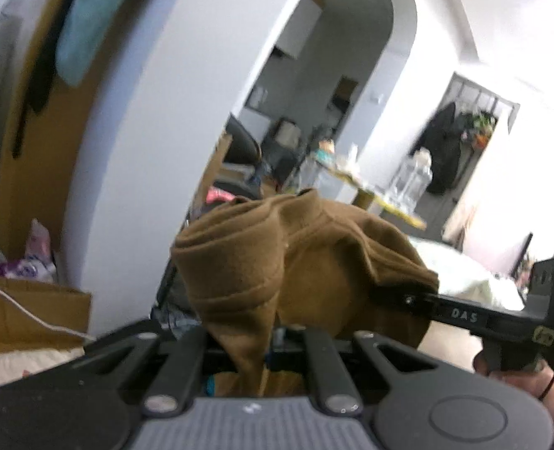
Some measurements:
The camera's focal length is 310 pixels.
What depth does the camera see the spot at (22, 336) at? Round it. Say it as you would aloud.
fifty-four centimetres
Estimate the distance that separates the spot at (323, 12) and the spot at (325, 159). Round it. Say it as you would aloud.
three hundred seven centimetres
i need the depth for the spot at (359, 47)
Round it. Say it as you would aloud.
two hundred ninety-five centimetres
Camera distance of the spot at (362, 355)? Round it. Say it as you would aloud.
eight centimetres
